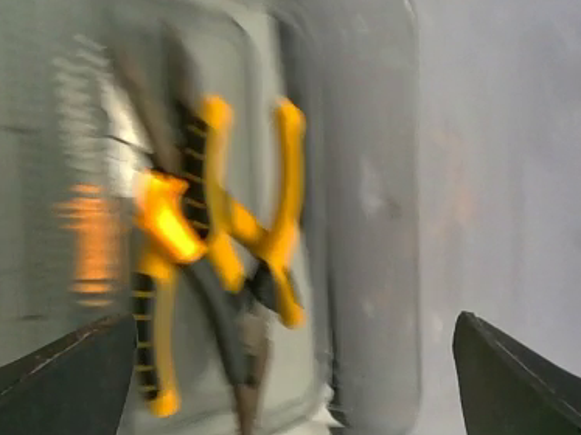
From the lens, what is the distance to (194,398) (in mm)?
275

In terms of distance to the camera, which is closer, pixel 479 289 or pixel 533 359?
pixel 533 359

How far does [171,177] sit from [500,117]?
169mm

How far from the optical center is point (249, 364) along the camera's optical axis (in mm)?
278

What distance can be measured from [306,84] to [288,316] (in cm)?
14.8

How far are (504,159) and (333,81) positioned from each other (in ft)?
0.373

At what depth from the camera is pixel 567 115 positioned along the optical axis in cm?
28.0

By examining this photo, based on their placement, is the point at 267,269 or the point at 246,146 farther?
the point at 246,146

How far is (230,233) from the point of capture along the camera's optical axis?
0.273 metres

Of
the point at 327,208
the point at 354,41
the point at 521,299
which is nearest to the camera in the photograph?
the point at 521,299

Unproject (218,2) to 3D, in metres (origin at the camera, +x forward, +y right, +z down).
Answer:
(0.328, -0.037, -0.112)

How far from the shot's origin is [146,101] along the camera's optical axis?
24.0 cm

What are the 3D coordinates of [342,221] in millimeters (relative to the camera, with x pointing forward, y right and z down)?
(372, 32, 3)

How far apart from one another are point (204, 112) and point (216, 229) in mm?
48

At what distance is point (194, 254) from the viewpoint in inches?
9.63

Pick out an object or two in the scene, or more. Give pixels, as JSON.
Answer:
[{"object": "open drawer", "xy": [368, 191]}]

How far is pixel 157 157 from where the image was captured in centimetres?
24.1

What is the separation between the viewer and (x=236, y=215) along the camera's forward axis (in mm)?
277
